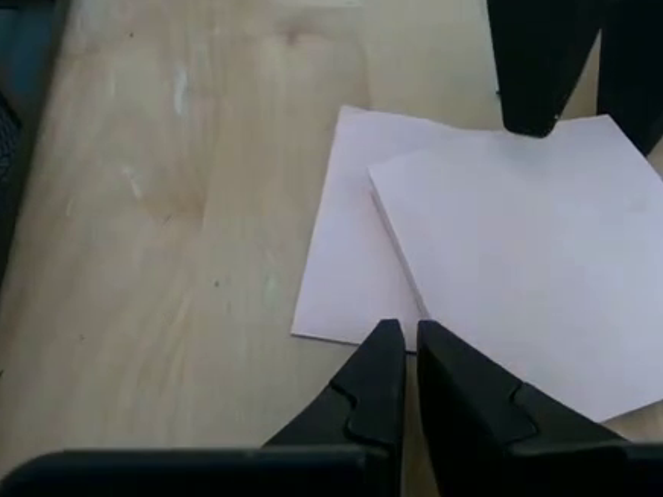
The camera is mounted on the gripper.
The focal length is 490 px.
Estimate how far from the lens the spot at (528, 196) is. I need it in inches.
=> 5.0 inches
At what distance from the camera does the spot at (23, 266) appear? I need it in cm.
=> 13.3 centimetres
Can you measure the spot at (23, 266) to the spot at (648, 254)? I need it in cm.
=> 16.1 centimetres
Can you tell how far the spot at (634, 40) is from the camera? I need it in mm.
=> 132 millimetres
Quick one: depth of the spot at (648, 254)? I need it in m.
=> 0.119 metres
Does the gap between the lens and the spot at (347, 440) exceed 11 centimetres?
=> no
